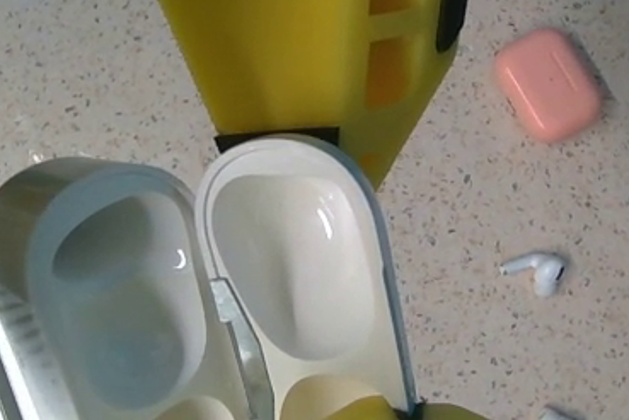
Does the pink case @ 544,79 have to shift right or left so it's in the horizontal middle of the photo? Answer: left
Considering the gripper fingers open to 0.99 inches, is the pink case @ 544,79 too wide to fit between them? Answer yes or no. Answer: yes
